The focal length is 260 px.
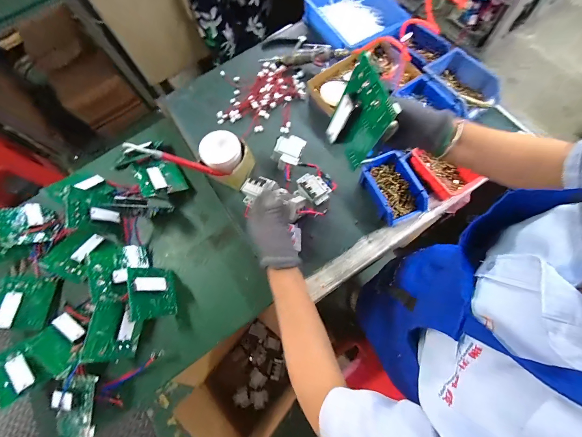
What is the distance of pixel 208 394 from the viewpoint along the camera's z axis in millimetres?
1044

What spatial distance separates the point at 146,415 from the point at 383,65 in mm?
1680

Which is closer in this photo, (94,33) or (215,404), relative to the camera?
(215,404)

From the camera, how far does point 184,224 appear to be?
74.9 cm

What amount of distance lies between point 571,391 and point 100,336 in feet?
2.445

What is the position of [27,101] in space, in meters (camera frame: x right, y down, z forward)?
(-1.422, -0.629, 1.428)

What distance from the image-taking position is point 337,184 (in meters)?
0.670

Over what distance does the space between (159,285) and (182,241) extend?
0.140m

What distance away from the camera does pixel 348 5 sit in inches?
34.32

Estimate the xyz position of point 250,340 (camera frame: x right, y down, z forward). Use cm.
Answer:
(-18.2, 54.3, 118.4)

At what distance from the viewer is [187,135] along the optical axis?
29.56 inches

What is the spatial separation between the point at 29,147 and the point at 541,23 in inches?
91.96

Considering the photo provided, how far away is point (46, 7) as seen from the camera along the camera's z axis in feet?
4.140

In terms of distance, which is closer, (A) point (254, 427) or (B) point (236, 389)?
(A) point (254, 427)

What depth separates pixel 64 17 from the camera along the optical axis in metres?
1.325

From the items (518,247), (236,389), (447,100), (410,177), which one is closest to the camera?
(518,247)

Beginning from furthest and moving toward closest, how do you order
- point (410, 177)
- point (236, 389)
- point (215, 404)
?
point (236, 389), point (215, 404), point (410, 177)

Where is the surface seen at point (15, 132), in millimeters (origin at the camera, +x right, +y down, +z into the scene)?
(-1466, -459, 1409)

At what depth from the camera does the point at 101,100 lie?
1606mm

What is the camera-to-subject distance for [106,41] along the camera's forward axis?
4.306 feet

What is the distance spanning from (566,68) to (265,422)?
1567 mm

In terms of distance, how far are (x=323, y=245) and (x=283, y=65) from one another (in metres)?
0.575

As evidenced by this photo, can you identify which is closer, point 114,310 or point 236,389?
point 114,310
